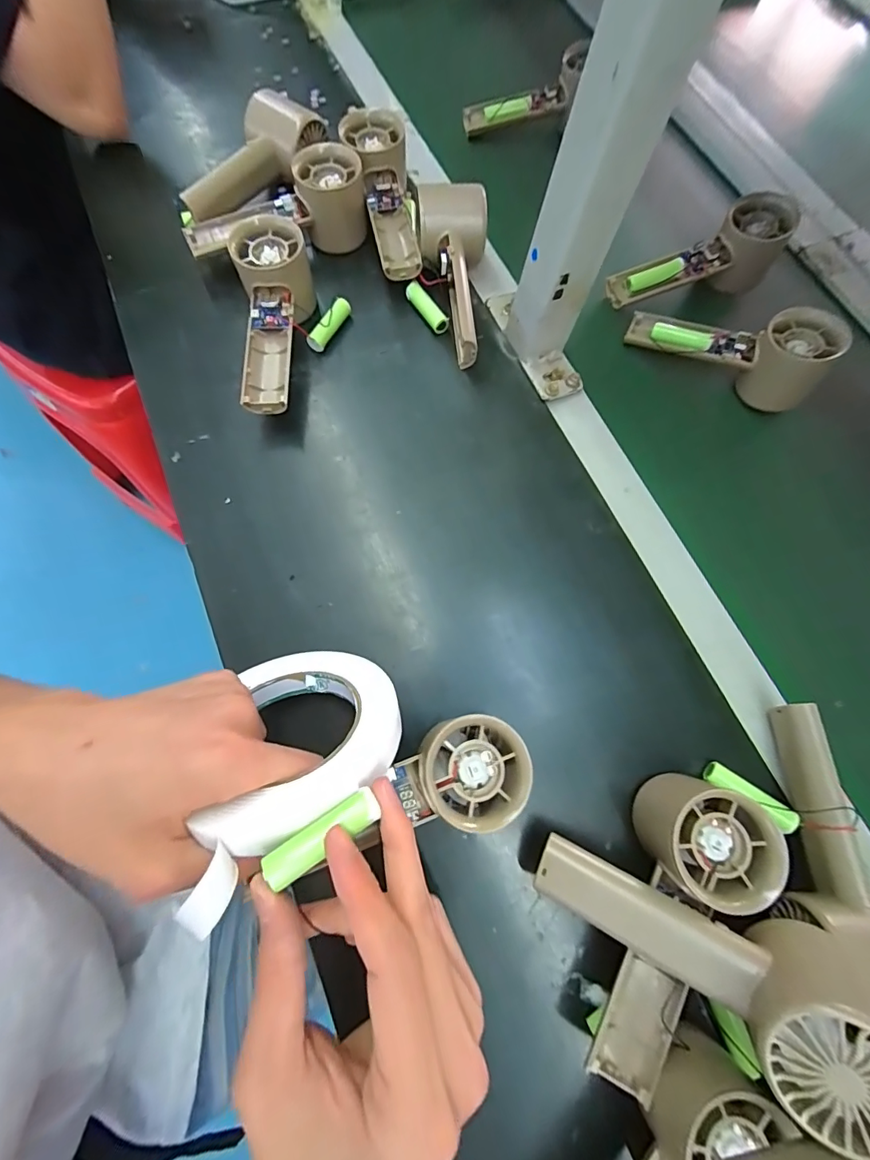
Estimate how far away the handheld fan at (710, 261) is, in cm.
40.6
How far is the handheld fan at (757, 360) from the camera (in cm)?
37.8
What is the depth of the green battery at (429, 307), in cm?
38.5
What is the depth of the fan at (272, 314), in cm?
35.3
